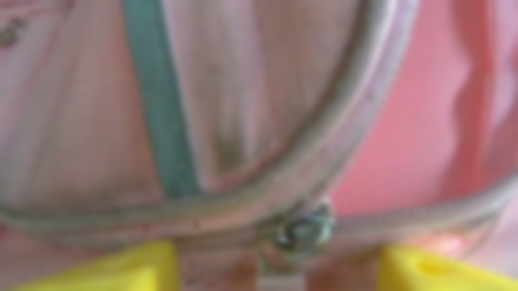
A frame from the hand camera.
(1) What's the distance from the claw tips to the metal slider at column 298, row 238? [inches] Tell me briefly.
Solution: Approximately 0.3in.
